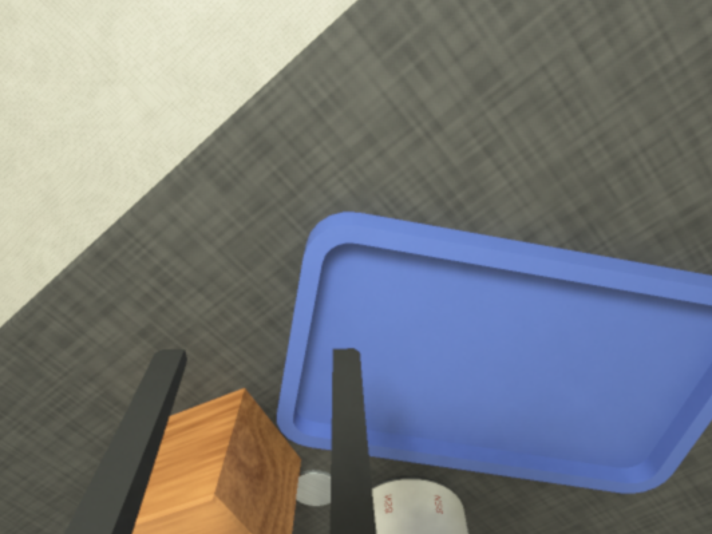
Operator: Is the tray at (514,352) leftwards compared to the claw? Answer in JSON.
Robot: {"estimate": false}
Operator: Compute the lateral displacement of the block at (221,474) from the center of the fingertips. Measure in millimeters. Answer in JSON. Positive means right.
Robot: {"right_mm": -22}
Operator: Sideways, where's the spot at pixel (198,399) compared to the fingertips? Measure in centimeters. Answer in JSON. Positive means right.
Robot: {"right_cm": -4.3}
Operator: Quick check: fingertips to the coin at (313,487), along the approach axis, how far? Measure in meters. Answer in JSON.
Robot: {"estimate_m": 0.041}
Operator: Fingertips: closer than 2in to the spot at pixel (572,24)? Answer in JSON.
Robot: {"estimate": false}
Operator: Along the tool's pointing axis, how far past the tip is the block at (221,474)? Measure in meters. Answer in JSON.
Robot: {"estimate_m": 0.011}
